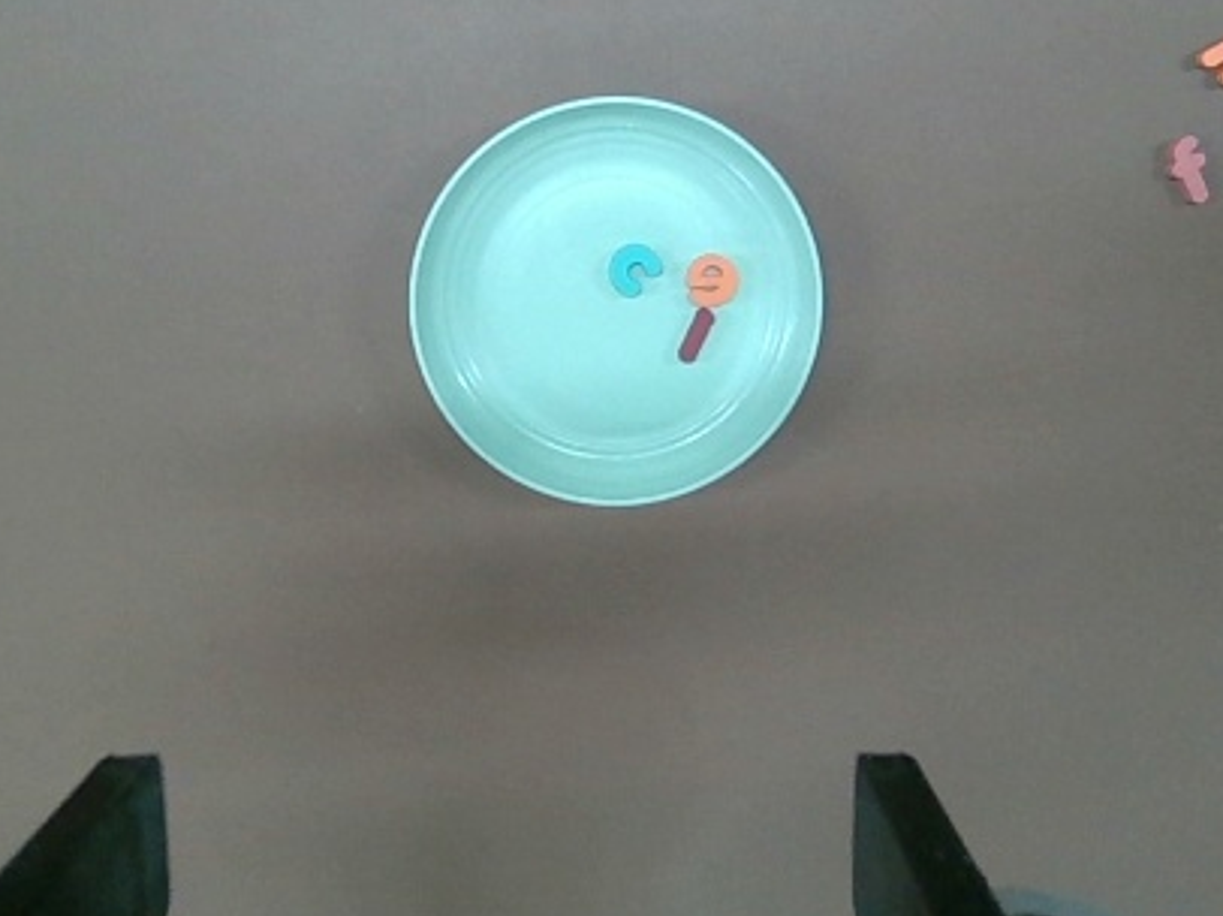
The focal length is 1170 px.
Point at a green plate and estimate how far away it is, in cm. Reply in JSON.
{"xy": [555, 354], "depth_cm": 57.9}
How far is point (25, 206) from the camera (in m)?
0.574
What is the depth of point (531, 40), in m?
0.561
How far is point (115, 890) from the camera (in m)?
0.134
